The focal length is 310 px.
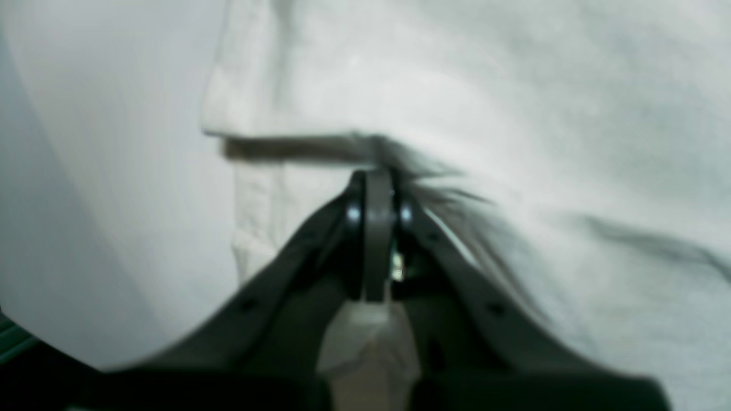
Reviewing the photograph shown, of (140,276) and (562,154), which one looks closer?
(562,154)

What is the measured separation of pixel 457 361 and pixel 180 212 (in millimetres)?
137

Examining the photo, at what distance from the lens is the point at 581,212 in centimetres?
10.6

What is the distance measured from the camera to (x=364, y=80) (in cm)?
11.5

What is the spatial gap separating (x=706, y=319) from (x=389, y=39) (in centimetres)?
14.8

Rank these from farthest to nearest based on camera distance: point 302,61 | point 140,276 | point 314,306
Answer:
point 140,276 > point 302,61 > point 314,306

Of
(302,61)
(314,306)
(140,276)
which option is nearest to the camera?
(314,306)

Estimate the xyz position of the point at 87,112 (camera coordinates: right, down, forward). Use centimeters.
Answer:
(-13.5, -4.6, 14.6)

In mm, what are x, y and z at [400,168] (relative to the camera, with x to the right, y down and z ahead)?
(11, -15, 115)

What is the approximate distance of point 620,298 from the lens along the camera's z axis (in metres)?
0.11

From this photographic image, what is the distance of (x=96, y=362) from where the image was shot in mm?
182

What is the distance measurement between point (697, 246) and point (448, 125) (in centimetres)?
9.1

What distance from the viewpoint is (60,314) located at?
0.594 feet

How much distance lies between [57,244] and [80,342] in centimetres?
6.2

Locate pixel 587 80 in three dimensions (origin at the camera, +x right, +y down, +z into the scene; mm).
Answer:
(69, -41, 98)

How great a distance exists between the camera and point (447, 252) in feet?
0.27

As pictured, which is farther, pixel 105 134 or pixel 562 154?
pixel 105 134

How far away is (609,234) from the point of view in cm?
10.6

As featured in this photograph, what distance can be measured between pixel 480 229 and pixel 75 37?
19.6 cm

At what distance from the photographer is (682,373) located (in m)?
0.11

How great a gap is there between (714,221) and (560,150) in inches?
2.08

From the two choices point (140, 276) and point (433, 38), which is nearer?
point (433, 38)

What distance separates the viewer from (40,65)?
0.15 m
